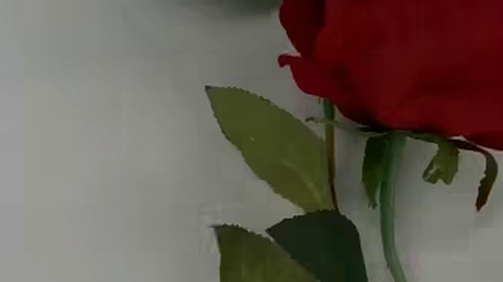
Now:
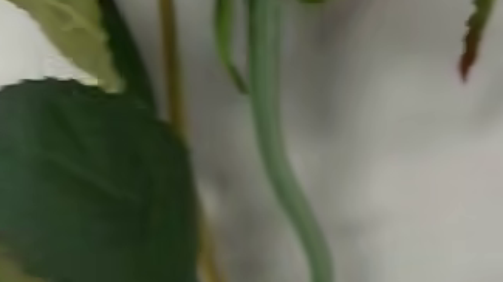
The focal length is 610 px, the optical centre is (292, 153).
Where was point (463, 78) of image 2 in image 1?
[475, 205]
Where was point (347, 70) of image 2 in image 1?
[416, 195]
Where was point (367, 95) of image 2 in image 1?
[426, 209]
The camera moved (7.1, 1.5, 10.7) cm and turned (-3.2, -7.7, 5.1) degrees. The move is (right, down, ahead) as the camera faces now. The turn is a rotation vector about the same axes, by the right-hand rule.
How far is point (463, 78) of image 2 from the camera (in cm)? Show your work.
In image 1: (475, 205)
Lens distortion: small
Without the rotation = (475, 205) rotated by (3.2, 7.7, -5.1) degrees = (571, 152)
Shift in x = 571 - 463 = 108 px
Pixels from centre = 571 - 292 = 279 px
Depth = (focal length * move right - pixels from centre * move ahead) / shift = (610 * 7.1 - 279 * 10.7) / 108 = (4331 - 2985.3) / 108 = 1345.7 / 108 = 12.5 cm
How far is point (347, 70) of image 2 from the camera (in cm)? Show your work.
In image 1: (416, 195)
Lens distortion: small
Without the rotation = (416, 195) rotated by (3.2, 7.7, -5.1) degrees = (506, 146)
Shift in x = 506 - 347 = 159 px
Pixels from centre = 506 - 292 = 214 px
Depth = (focal length * move right - pixels from centre * move ahead) / shift = (610 * 7.1 - 214 * 10.7) / 159 = (4331 - 2289.8) / 159 = 2041.2 / 159 = 12.8 cm
